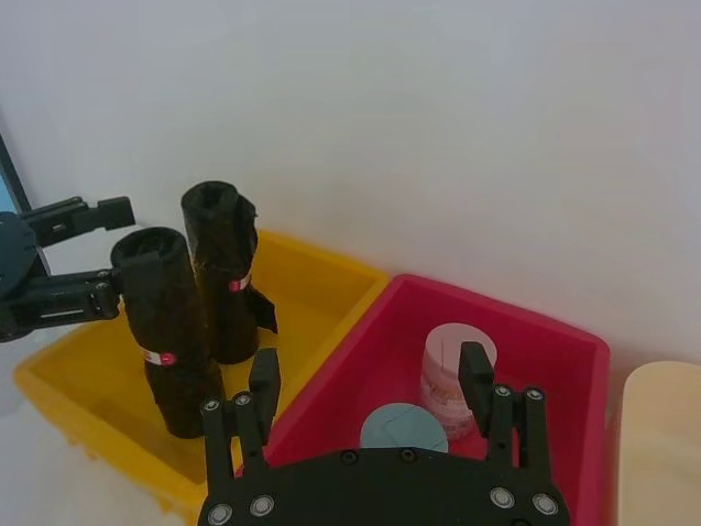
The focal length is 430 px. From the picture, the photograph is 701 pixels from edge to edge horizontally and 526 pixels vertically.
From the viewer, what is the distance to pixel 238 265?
329mm

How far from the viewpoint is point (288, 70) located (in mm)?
369

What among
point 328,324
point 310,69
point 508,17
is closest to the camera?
point 508,17

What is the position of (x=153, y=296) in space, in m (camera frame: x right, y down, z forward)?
(-0.113, 0.019, 0.247)

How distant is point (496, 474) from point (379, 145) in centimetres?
29.9

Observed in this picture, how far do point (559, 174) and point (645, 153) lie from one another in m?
0.051

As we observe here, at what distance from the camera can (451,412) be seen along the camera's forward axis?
0.998 feet

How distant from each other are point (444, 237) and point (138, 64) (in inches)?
14.19

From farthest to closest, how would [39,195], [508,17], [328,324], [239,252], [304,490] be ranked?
[39,195], [328,324], [239,252], [508,17], [304,490]

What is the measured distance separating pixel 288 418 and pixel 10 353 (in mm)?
305

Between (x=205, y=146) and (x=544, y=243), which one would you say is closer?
(x=544, y=243)

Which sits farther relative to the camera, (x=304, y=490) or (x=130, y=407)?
(x=130, y=407)

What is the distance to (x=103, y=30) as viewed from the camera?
0.445 m

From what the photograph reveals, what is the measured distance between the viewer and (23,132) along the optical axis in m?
0.628

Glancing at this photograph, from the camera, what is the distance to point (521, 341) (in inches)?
14.02

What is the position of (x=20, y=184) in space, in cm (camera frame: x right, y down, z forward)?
(-54.6, -13.0, 71.0)

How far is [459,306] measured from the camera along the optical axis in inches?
14.68

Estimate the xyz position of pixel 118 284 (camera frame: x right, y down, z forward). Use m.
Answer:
(-0.121, 0.011, 0.224)

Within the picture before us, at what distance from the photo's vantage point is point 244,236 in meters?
0.320

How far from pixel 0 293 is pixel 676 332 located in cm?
40.8

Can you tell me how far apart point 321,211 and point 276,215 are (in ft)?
0.191

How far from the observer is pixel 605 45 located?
10.05 inches

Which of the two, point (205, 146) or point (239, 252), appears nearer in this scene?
point (239, 252)
